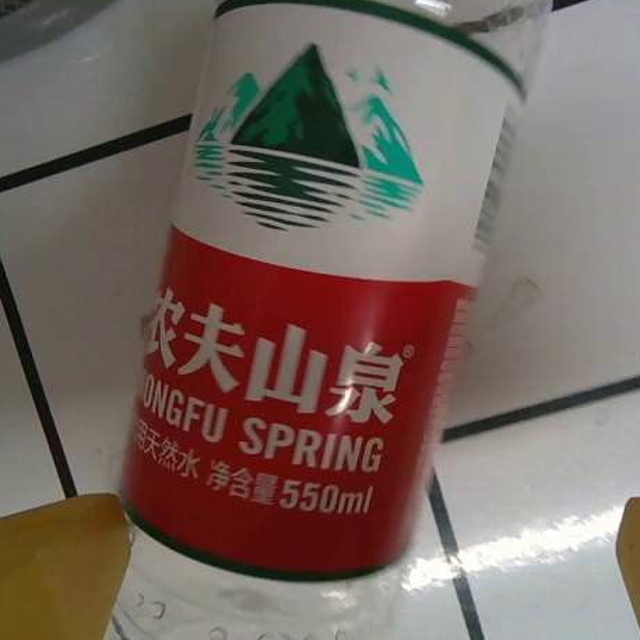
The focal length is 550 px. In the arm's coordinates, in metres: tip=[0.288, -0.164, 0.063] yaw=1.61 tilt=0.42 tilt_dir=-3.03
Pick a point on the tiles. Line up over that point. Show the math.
Tiles: at (633, 234)
Where the gripper would land: (373, 523)
Offset right in the image ≈ 0.065 m
Offset up in the image ≈ 0.054 m
Image right, in the arm's axes = (cos(yaw), sin(yaw)) = (cos(1.61), sin(1.61)) = (-0.039, 0.999)
Image up, in the arm's axes = (-sin(yaw), cos(yaw)) = (-0.999, -0.039)
Move = offset right × image right + offset up × image up = 0.065 × (-0.039, 0.999) + 0.054 × (-0.999, -0.039) = (-0.056, 0.063) m
Goal = tip + move = (0.288, -0.164) + (-0.056, 0.063) = (0.232, -0.101) m
Distance to move = √((-0.056)² + 0.063²) = 0.084 m
Lined up before the move (within 0.02 m)? 0.084 ≥ 0.02, so no
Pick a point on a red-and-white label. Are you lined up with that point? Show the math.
Red-and-white label: at (291, 445)
Where the gripper would land: (373, 523)
Offset right in the image ≈ -0.013 m
Offset up in the image ≈ 0.015 m
Image right, in the arm's axes = (cos(yaw), sin(yaw)) = (cos(1.61), sin(1.61)) = (-0.039, 0.999)
Image up, in the arm's axes = (-sin(yaw), cos(yaw)) = (-0.999, -0.039)
Move = offset right × image right + offset up × image up = -0.013 × (-0.039, 0.999) + 0.015 × (-0.999, -0.039) = (-0.014, -0.014) m
Goal = tip + move = (0.288, -0.164) + (-0.014, -0.014) = (0.274, -0.178) m
Distance to move = √((-0.014)² + (-0.014)²) = 0.01980 m
Lined up (within 0.02 m)? 0.01980 < 0.02, so yes
